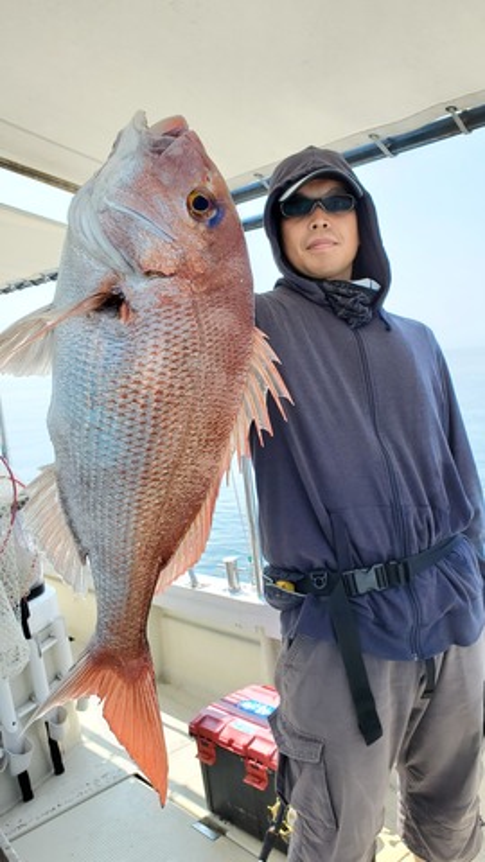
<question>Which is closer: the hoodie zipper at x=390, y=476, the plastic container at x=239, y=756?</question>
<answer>The hoodie zipper is the nearer one.</answer>
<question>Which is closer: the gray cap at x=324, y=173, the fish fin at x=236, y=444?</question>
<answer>The fish fin is the nearer one.</answer>
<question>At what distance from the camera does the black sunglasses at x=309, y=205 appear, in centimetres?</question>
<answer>130.1 cm, roughly.</answer>
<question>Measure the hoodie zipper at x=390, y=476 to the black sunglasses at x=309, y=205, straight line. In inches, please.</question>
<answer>About 19.3 in, straight-line.</answer>
